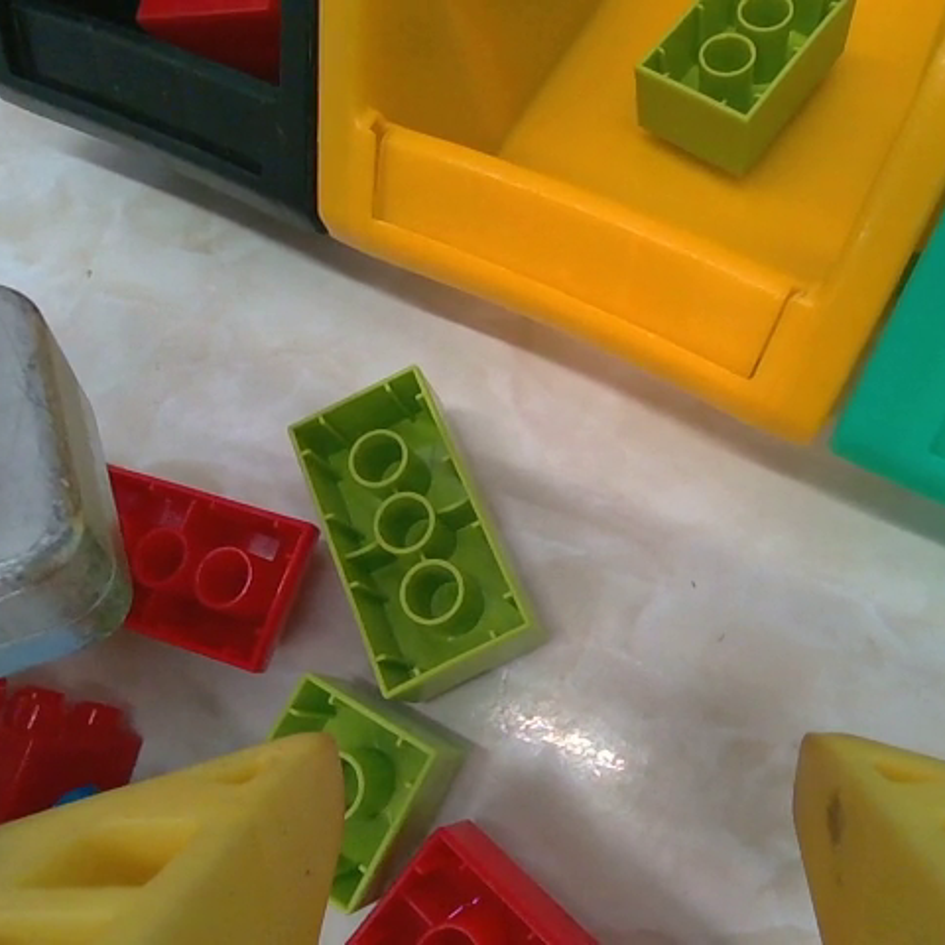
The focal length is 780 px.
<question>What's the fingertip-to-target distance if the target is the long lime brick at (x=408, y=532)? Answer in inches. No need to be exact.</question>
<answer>3 inches</answer>
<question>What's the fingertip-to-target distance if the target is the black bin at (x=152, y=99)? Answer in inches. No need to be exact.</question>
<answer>7 inches</answer>
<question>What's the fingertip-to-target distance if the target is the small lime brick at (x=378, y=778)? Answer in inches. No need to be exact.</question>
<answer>3 inches</answer>
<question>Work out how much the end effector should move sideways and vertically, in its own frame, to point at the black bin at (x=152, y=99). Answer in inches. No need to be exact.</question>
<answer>left 4 inches and up 3 inches</answer>
